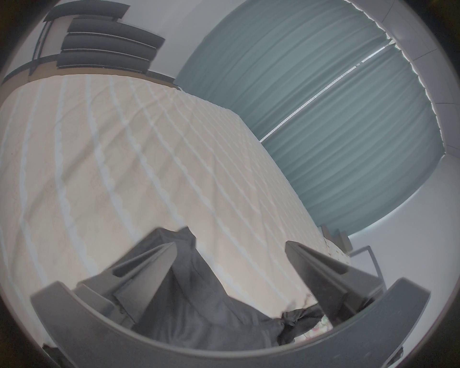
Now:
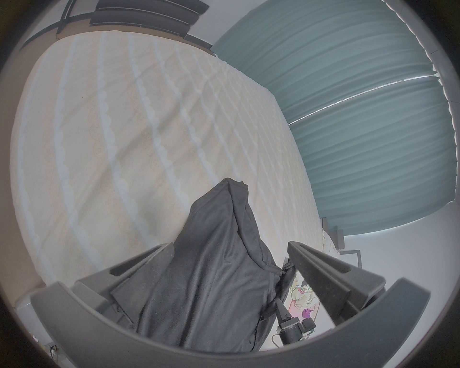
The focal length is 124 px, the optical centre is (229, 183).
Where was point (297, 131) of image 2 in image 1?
[271, 145]
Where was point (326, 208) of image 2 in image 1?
[322, 214]
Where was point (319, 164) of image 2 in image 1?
[301, 173]
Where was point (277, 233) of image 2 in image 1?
[262, 277]
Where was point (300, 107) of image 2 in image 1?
[269, 121]
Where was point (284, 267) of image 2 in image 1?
[285, 314]
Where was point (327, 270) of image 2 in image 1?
on the gripper
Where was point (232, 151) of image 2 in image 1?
[169, 187]
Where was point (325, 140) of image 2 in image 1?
[301, 147]
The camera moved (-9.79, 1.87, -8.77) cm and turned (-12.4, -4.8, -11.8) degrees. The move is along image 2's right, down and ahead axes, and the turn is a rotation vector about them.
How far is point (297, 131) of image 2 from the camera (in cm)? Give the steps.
Match in image 1: (271, 145)
Lens distortion: too large to triangulate
Depth ≈ 125.3 cm
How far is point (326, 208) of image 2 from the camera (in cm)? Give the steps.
Match in image 1: (322, 214)
Lens distortion: too large to triangulate
Depth ≈ 138.2 cm
